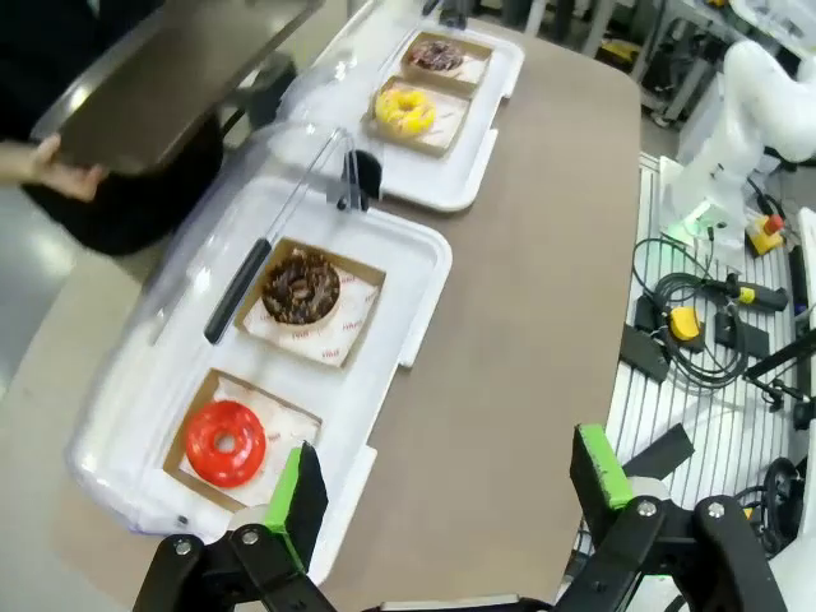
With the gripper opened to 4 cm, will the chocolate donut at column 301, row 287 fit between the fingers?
no
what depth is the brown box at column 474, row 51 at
around 76.6 cm
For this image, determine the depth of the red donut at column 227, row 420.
around 45.8 cm
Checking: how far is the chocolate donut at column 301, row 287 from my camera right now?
around 53.5 cm
